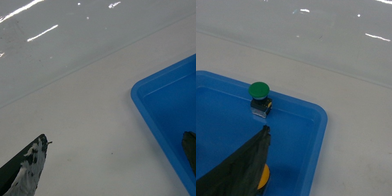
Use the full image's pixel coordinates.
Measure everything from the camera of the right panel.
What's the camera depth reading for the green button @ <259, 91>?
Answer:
318 mm.
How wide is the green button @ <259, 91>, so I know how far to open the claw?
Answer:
37 mm.
